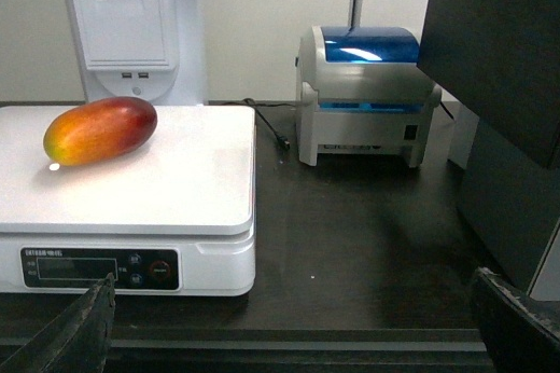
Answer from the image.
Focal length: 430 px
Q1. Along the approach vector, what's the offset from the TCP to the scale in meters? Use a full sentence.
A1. The forward distance from the fingertips along the approach axis to the scale is 0.202 m.

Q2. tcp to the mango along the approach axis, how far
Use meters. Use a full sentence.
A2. Looking down the gripper's axis, the fingertips are behind the mango by 0.303 m.

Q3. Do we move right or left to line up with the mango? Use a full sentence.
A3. Aligning the TCP with the mango requires a shift to the left.

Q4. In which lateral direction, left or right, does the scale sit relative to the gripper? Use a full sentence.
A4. The side of the gripper that the scale is on is the left.

